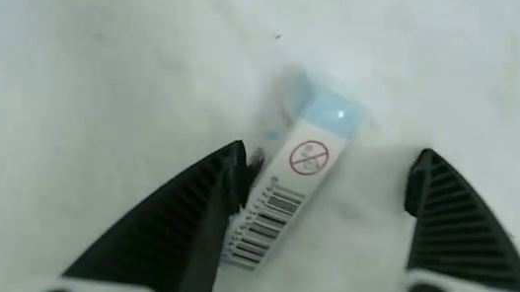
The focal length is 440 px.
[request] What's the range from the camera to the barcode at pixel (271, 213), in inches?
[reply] 5.3
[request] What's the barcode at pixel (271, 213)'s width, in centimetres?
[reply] 1.1
